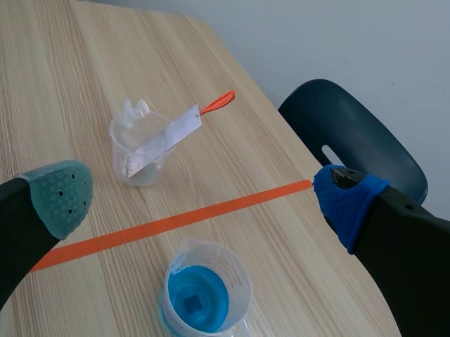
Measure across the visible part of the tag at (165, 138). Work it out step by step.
Physical size: about 12.2 cm
Endpoints: (128, 167), (200, 113)
Size in pixels = sqrt((200 - 128)^2 + (167 - 113)^2) = 90 px
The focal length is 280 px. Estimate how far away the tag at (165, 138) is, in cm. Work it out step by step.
Depth = focal length * physical size / size in pixels = 280 * 12.2 / 90 = 38.0 cm
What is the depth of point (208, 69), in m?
0.707
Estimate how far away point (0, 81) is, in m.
0.451
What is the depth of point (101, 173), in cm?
41.4
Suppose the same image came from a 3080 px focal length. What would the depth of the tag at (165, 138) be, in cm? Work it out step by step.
Depth = focal length * physical size / size in pixels = 3080 * 12.2 / 90 = 417.5 cm
